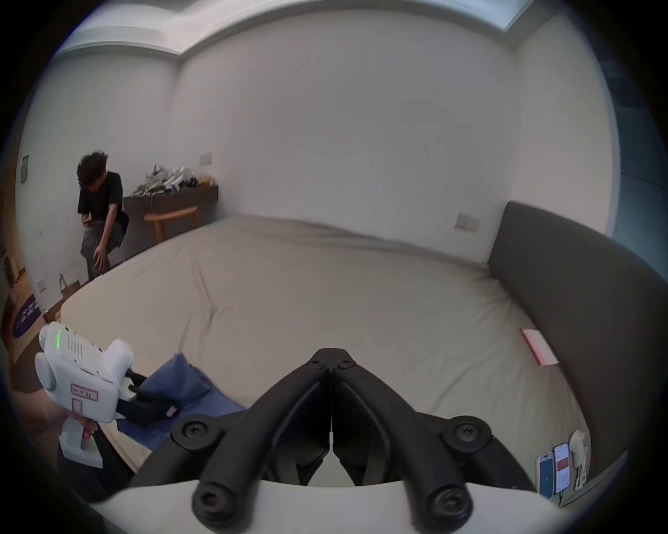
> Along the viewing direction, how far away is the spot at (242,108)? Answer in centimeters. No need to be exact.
Approximately 114 cm
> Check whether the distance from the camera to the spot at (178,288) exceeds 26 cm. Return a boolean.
True
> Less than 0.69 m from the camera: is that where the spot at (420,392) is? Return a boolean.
True
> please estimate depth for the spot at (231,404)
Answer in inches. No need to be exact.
Approximately 11 in
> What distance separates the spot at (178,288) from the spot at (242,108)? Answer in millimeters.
Approximately 1485 mm
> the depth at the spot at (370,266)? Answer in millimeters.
Approximately 912 mm
